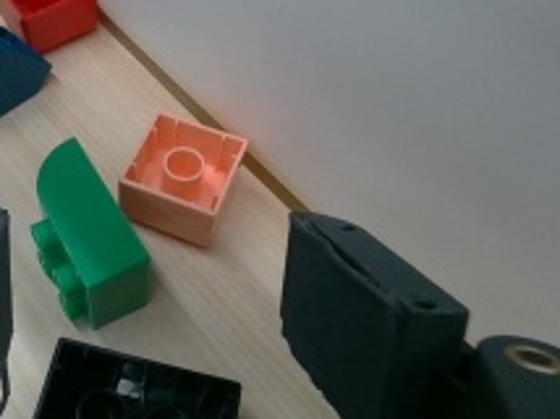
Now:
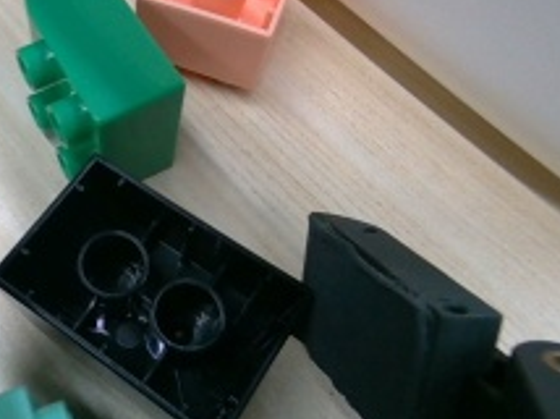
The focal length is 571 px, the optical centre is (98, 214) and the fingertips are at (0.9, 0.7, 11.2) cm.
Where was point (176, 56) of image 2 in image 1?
[151, 222]
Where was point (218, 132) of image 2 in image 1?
[182, 278]
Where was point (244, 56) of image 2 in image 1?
[200, 225]
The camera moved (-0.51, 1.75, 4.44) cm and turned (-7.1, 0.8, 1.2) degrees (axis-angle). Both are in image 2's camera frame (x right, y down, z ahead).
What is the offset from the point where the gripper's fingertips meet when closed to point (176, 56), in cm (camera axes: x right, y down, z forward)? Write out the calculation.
Match in image 1: (151, 222)
Lens distortion: small
With the camera's turn undone = (151, 222) rotated by (7.1, -0.8, -1.2) degrees = (143, 150)
Shift in y = 150 - 56 = 94 px
Pixels from centre = 150 - 214 = -64 px
Depth = (focal length * move down - pixels from centre * move ahead) / shift = (571 * 1.75 - (-64) * 4.44) / 94 = (999.25 - (-284.16)) / 94 = 1283.41 / 94 = 13.7 cm
Right of the camera = (x - centre x) * depth / focal length = (176 - 98) * 13.7 / 571 = 1.9 cm
Down from the camera = (y - centre y) * depth / focal length = (56 - 214) * 13.7 / 571 = -3.8 cm
Offset = (right, down, depth) - fingertips = (1.9, -3.8, 13.7) - (0.9, 0.7, 11.2) = (1.0, -4.5, 2.5) cm
Between the fingers? no
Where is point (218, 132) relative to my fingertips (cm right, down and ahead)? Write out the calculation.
Match in image 1: (182, 278)
Lens distortion: small
With the camera's turn undone = (182, 278) rotated by (7.1, -0.8, -1.2) degrees = (174, 205)
Shift in y = 205 - 132 = 73 px
Pixels from centre = 205 - 214 = -9 px
Depth = (focal length * move down - pixels from centre * move ahead) / shift = (571 * 1.75 - (-9) * 4.44) / 73 = (999.25 - (-39.96)) / 73 = 1039.21 / 73 = 14.2 cm
Right of the camera = (x - centre x) * depth / focal length = (218 - 98) * 14.2 / 571 = 3.0 cm
Down from the camera = (y - centre y) * depth / focal length = (132 - 214) * 14.2 / 571 = -2.0 cm
Offset = (right, down, depth) - fingertips = (3.0, -2.0, 14.2) - (0.9, 0.7, 11.2) = (2.1, -2.7, 3.0) cm
Between the fingers? no
